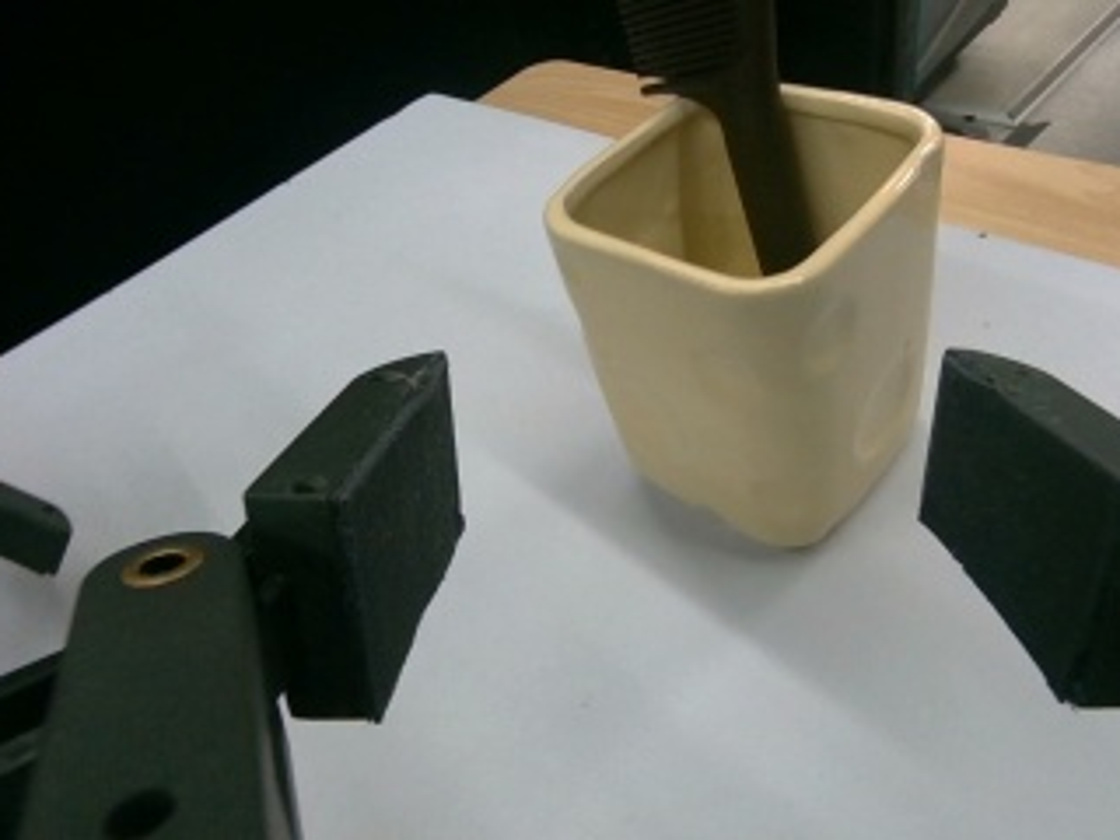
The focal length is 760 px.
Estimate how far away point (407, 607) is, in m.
0.085
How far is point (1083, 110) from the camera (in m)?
1.531
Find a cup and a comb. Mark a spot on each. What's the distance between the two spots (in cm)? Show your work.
Cup: pixel (754, 369), depth ≈ 17.7 cm
Comb: pixel (740, 106), depth ≈ 20.6 cm
Gap in the image plane ≈ 7.3 cm
Depth gap = 20.6 - 17.7 = 2.9 cm
Distance = √(gap in the image plane² + depth gap²) = √(7.3² + 2.9²) = 7.9 cm
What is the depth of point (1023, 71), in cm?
166.7
